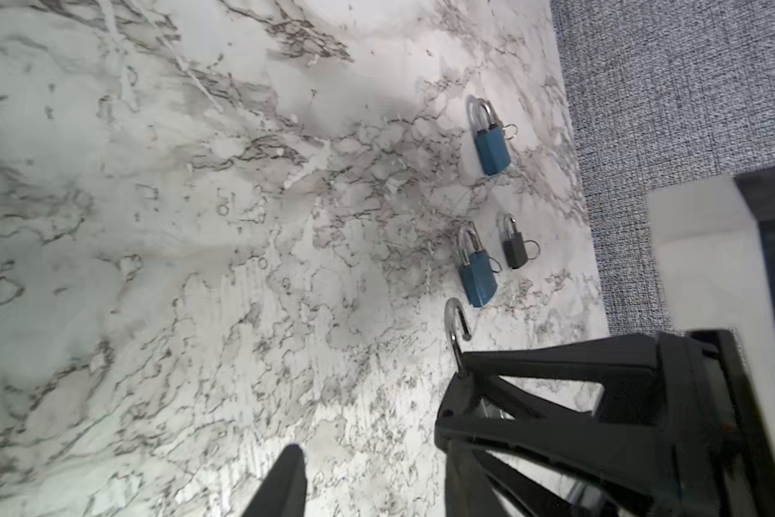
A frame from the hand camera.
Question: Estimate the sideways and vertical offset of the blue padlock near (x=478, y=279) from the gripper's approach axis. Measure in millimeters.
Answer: 91 mm right and 94 mm down.

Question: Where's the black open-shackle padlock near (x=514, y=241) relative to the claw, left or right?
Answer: Right.

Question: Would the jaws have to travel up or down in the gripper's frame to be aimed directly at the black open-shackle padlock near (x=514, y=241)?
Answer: Down.

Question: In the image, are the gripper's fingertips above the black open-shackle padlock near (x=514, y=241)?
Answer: No.

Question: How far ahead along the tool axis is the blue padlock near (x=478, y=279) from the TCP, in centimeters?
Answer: 22.2 cm.

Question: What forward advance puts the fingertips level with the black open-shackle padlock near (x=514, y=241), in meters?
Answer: 0.302 m.

